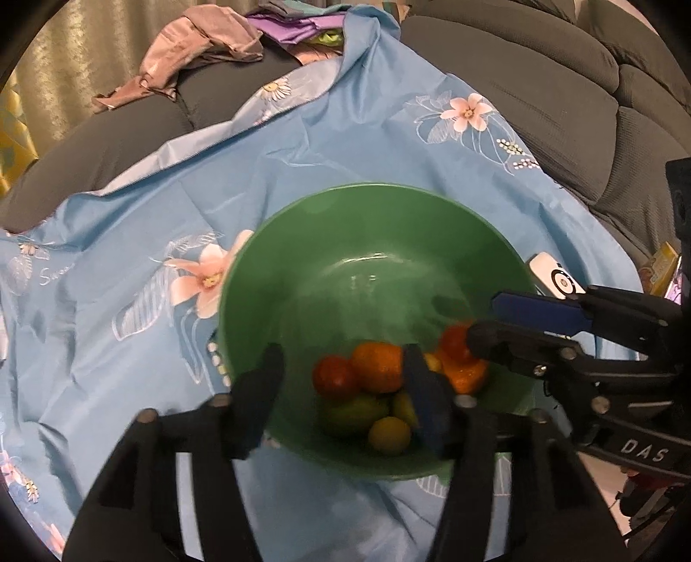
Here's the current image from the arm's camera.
Next: depth of the green bowl at pixel (376, 190) minus depth of the red tomato at pixel (335, 376). Use centimeters. Digits only. -> 5.9
Please determine how far apart the red tomato at pixel (335, 376) and the spot at pixel (389, 435) are. Use centimeters. Digits only. -> 4.9
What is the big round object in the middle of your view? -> It's a green bowl with fruit or vegetables in it.
Work out how far point (368, 267) is from the camera's viewpoint. Use centimeters. Digits only. -> 24.3
Report the depth value at the spot at pixel (389, 435). Use centimeters. Digits only. -> 13.6
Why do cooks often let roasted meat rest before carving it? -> Resting helps the meat hold on to its juices when it's cut.
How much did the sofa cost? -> I can't tell what the sofa cost from a photo.
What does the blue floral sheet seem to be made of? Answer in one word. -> Fabric
